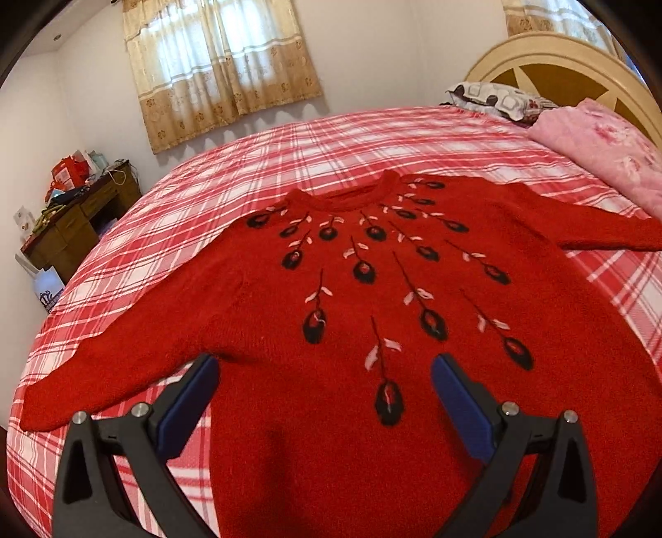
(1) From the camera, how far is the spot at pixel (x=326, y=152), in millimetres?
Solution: about 541 mm
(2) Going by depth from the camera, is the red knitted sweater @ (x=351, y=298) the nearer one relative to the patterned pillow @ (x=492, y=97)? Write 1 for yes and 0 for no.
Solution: 1
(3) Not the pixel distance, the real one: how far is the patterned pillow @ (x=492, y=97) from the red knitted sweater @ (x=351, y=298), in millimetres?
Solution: about 1203 mm
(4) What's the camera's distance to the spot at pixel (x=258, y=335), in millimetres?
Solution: about 186 mm
